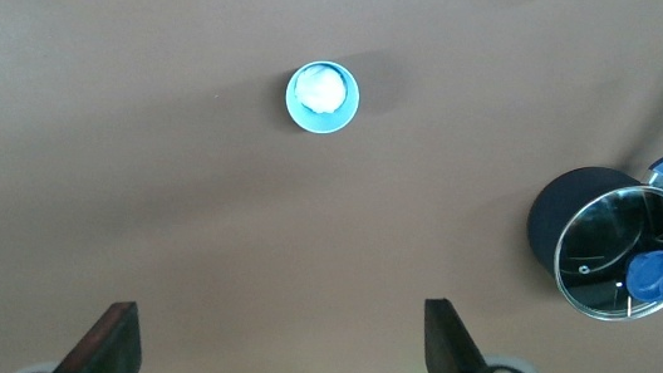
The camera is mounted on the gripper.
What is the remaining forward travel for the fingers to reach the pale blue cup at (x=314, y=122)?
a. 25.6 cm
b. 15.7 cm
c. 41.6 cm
c

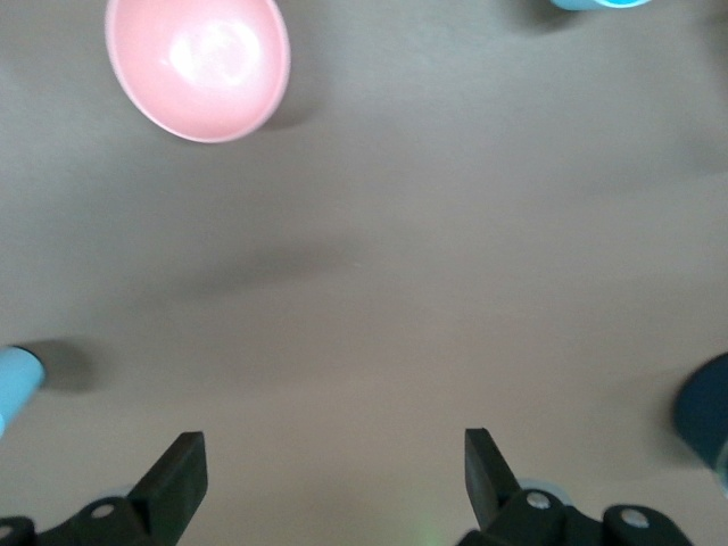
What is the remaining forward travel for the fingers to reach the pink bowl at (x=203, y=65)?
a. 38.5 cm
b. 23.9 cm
b

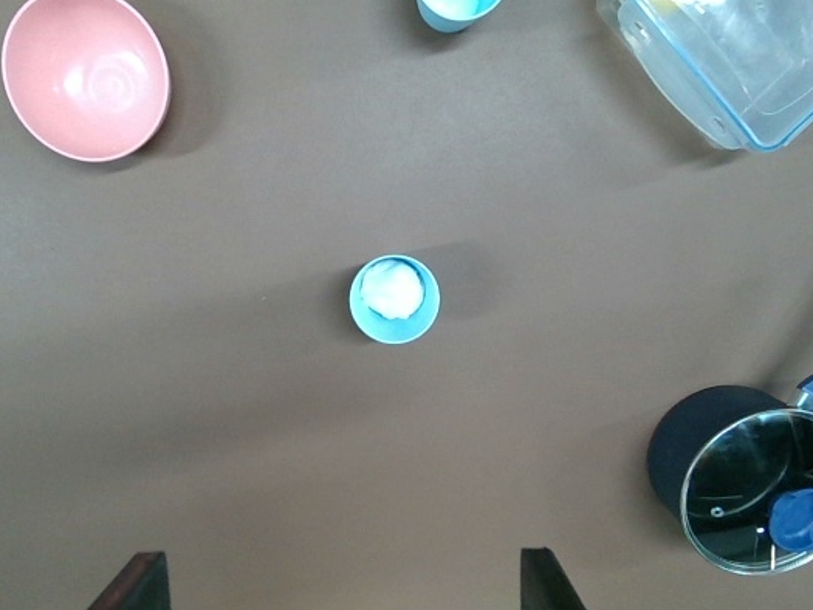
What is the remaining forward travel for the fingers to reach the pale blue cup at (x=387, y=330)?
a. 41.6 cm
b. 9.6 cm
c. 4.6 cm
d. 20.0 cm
a

